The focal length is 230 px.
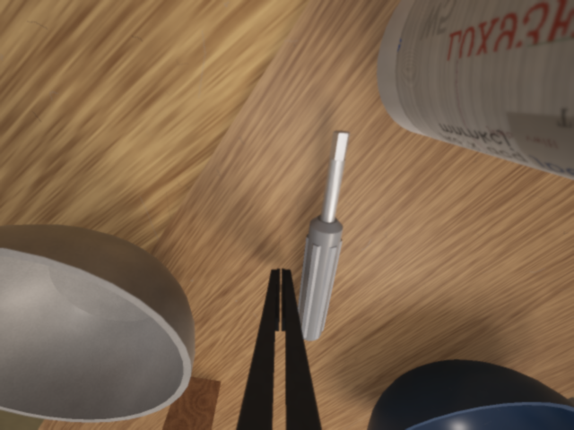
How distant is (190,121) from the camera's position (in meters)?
0.089

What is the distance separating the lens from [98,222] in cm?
10.9

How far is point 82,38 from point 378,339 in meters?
0.210

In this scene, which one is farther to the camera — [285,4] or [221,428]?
[221,428]

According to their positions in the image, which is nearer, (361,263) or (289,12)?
(289,12)

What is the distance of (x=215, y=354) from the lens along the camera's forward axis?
0.518ft

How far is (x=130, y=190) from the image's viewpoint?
0.334 ft

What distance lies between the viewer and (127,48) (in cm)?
7.8

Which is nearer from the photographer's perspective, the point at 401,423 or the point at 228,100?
the point at 228,100

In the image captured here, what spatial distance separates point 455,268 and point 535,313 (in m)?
0.079

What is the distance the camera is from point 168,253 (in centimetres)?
11.6

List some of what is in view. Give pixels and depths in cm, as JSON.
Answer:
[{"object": "bowl", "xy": [89, 327], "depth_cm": 12.8}, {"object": "screwdriver", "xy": [323, 246], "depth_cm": 9.8}, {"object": "block", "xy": [194, 406], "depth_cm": 15.6}]

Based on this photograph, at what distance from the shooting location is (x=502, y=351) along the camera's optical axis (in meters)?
0.167

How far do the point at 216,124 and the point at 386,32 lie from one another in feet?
0.219

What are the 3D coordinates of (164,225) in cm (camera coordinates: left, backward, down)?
(6.0, -11.1, 0.5)

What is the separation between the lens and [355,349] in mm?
161

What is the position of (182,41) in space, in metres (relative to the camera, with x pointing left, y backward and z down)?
(0.035, -0.077, -0.059)

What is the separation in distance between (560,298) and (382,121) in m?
0.168
